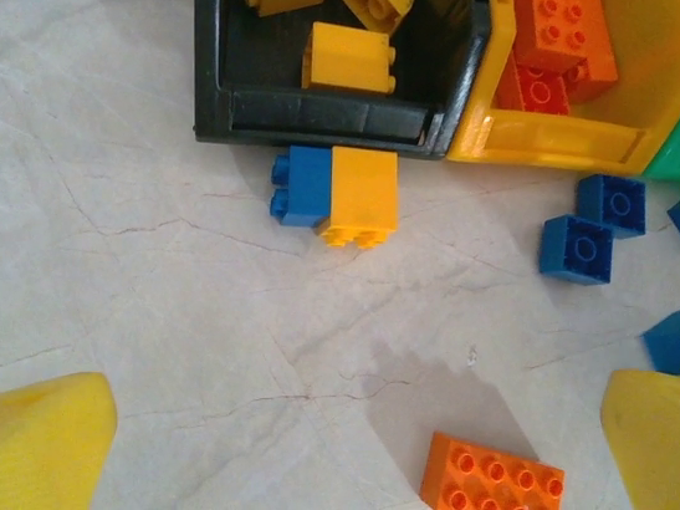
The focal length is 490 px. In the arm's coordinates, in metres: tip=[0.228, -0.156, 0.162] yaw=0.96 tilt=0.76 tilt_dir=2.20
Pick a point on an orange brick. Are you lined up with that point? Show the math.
Orange brick: pixel (466, 475)
Where the gripper would land, going straight down: (262, 364)
Error right in the image ≈ 0.092 m
Error up in the image ≈ -0.051 m
Image right, in the arm's axes = (cos(yaw), sin(yaw)) = (cos(0.96), sin(0.96)) = (0.574, 0.819)
Image up, in the arm's axes = (-sin(yaw), cos(yaw)) = (-0.819, 0.574)
Move = error right × image right + error up × image up = 0.092 × (0.574, 0.819) + (-0.051) × (-0.819, 0.574) = (0.095, 0.046) m
New position = tip + move = (0.228, -0.156) + (0.095, 0.046) = (0.323, -0.110) m
Length of the move = √(0.095² + 0.046²) = 0.106 m
Lined up (within 0.02 m)? 0.106 ≥ 0.02, so no
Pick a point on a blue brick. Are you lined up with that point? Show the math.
Blue brick: pixel (577, 243)
Where the gripper would land, going straight down: (262, 364)
Error right in the image ≈ 0.166 m
Error up in the image ≈ 0.061 m
Image right, in the arm's axes = (cos(yaw), sin(yaw)) = (cos(0.96), sin(0.96)) = (0.574, 0.819)
Image up, in the arm's axes = (-sin(yaw), cos(yaw)) = (-0.819, 0.574)
Move = error right × image right + error up × image up = 0.166 × (0.574, 0.819) + 0.061 × (-0.819, 0.574) = (0.045, 0.171) m
New position = tip + move = (0.228, -0.156) + (0.045, 0.171) = (0.273, 0.015) m
Length of the move = √(0.045² + 0.171²) = 0.177 m
Lined up (within 0.02 m)? 0.177 ≥ 0.02, so no
